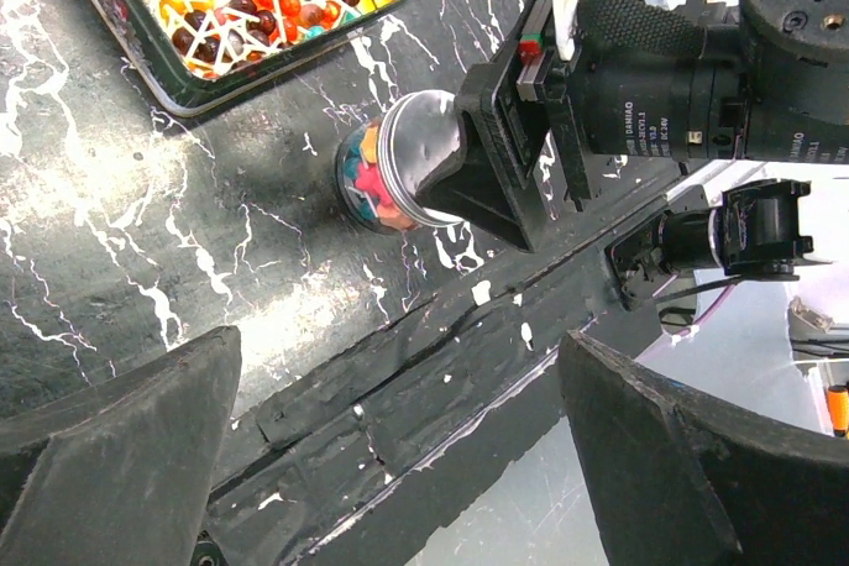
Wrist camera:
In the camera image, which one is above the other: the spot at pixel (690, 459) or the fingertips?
The fingertips
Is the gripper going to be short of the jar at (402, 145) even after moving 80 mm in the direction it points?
Yes
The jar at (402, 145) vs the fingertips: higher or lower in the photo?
Higher
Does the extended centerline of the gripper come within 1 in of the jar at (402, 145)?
No
